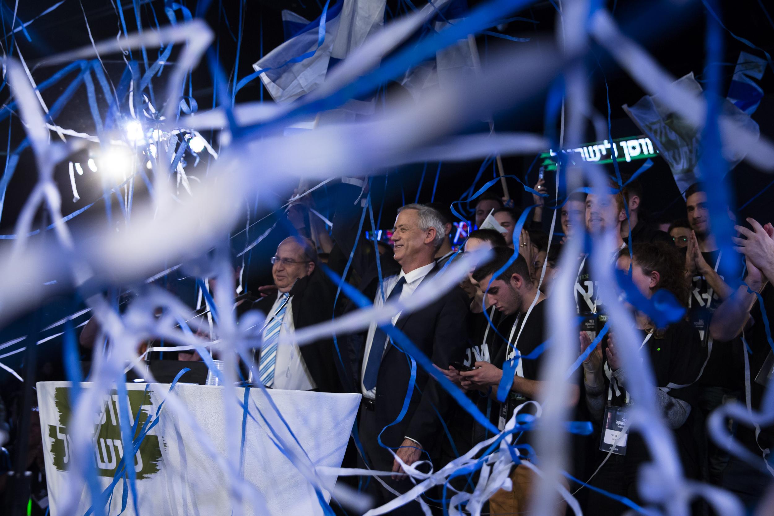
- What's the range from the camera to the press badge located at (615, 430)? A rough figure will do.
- roughly 3.1 m
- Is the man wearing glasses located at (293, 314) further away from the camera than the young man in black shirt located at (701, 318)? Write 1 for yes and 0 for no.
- 1
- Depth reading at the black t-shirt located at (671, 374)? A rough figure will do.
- roughly 3.1 m
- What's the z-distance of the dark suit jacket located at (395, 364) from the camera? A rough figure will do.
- roughly 3.5 m
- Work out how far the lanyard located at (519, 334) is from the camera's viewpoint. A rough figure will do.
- roughly 3.1 m
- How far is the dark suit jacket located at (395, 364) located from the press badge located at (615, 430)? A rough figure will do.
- roughly 0.9 m
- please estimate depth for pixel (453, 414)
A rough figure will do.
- roughly 3.5 m
